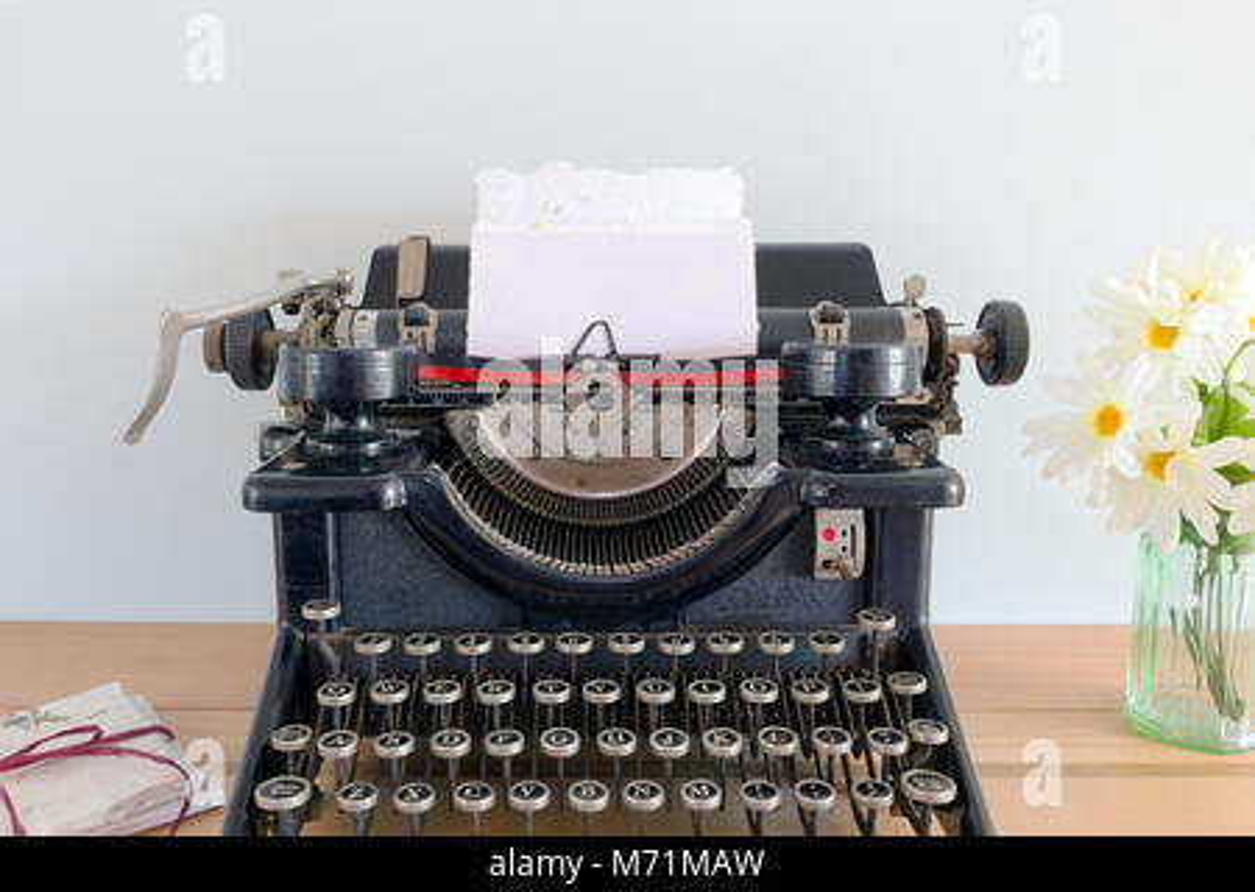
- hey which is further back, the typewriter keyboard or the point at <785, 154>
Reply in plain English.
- The farther one is the point at <785, 154>.
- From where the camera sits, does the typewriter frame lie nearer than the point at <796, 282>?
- yes
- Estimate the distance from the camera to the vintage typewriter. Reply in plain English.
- About 70.3 centimeters from the camera.
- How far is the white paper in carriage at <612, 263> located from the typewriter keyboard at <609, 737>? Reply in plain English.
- Around 22.1 centimeters, point to point.
